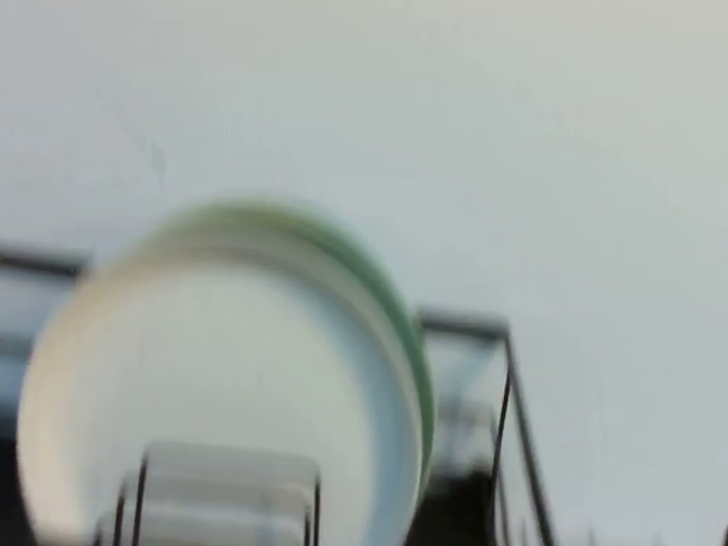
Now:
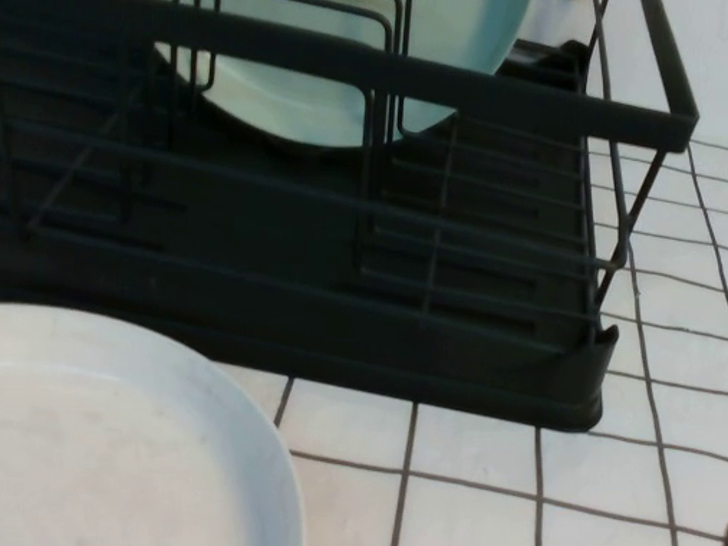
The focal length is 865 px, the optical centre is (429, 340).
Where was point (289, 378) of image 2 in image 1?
out of view
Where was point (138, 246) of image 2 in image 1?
out of view
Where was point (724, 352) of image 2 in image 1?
out of view
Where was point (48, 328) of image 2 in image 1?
out of view
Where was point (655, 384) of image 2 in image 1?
out of view
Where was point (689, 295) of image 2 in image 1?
out of view
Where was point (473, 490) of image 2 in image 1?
out of view
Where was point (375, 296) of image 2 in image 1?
out of view
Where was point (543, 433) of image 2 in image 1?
out of view
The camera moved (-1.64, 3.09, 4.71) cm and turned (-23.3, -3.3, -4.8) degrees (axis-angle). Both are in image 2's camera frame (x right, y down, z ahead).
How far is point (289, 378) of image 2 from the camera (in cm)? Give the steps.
Match in image 1: out of view, so can't triangulate
Estimated depth ≈ 33.9 cm
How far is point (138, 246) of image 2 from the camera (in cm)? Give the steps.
Match in image 1: out of view, so can't triangulate
Estimated depth ≈ 35.8 cm
